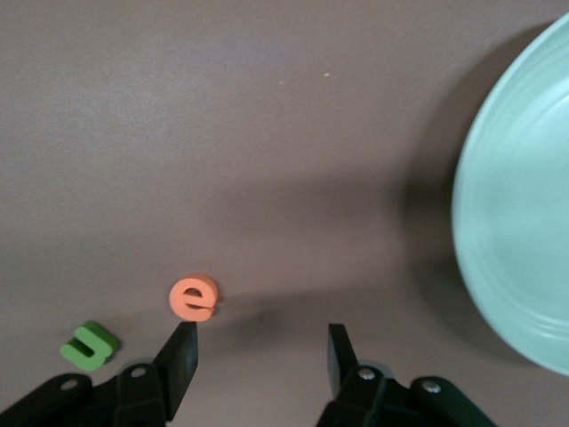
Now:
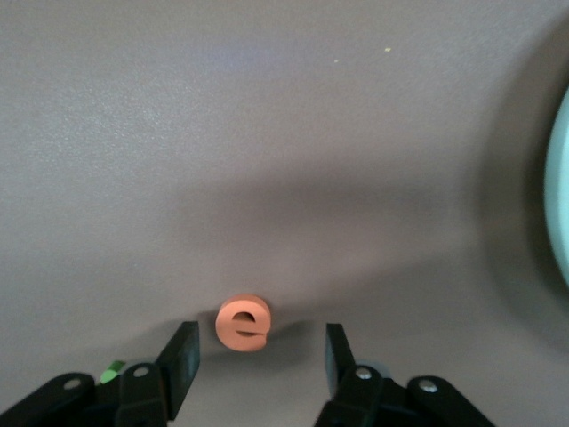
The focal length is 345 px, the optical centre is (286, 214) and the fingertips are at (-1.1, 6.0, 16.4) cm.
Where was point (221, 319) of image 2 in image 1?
[174, 292]
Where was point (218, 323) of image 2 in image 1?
[171, 295]
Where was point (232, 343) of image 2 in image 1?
[182, 313]
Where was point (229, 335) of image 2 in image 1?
[180, 306]
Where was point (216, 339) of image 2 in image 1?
[169, 308]
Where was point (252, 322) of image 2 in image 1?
[200, 297]
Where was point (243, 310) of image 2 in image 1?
[193, 287]
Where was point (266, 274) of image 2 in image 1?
[215, 259]
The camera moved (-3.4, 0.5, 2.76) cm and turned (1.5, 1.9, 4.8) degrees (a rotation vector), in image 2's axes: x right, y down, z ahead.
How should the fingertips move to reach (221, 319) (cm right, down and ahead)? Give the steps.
Match in image 1: (174, 292)
Lens distortion: small
Without the rotation = (174, 292) rotated by (-1.5, -1.9, -4.8) degrees = (168, 312)
Parallax in x = 168 - 221 = -53 px
Pixels from centre = 168 - 286 = -118 px
Depth = (focal length · move right - pixels from centre · move ahead) / parallax = (345 · (-3.4) - (-118) · 2.76) / (-53) = (-1173 - (-325.68)) / (-53) = -847.32 / (-53) = 16.0 cm
Right of the camera = (x - centre x) · depth / focal length = (221 - 286) · 16.0 / 345 = -3.0 cm
Down from the camera = (y - centre y) · depth / focal length = (319 - 214) · 16.0 / 345 = 4.9 cm
From the fingertips = (right, down, depth) - fingertips = (-3.0, 4.9, 16.0) - (-1.1, 6.0, 16.4) = (-1.9, -1.1, -0.4) cm
If I closed now, would that point be between the fingertips? maybe
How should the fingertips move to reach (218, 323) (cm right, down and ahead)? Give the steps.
Match in image 1: (171, 295)
Lens distortion: small
Without the rotation = (171, 295) rotated by (-1.5, -1.9, -4.8) degrees = (165, 316)
Parallax in x = 165 - 218 = -53 px
Pixels from centre = 165 - 286 = -121 px
Depth = (focal length · move right - pixels from centre · move ahead) / parallax = (345 · (-3.4) - (-121) · 2.76) / (-53) = (-1173 - (-333.96)) / (-53) = -839.04 / (-53) = 15.8 cm
Right of the camera = (x - centre x) · depth / focal length = (218 - 286) · 15.8 / 345 = -3.1 cm
Down from the camera = (y - centre y) · depth / focal length = (323 - 214) · 15.8 / 345 = 5.0 cm
From the fingertips = (right, down, depth) - fingertips = (-3.1, 5.0, 15.8) - (-1.1, 6.0, 16.4) = (-2.0, -1.0, -0.6) cm
If I closed now, would that point be between the fingertips? maybe
